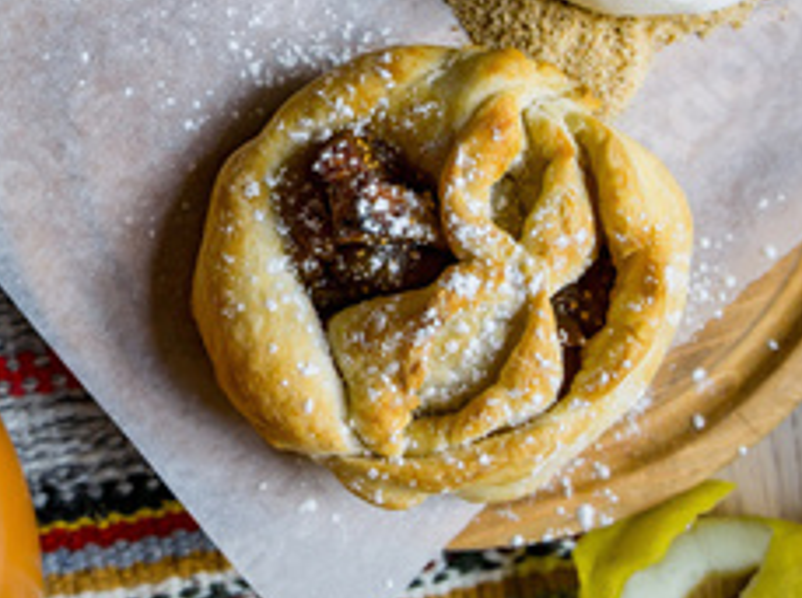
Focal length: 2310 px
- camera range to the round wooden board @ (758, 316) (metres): 0.526
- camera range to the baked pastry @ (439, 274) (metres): 0.486
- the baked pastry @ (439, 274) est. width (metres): 0.106
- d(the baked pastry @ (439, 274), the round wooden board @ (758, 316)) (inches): 3.5
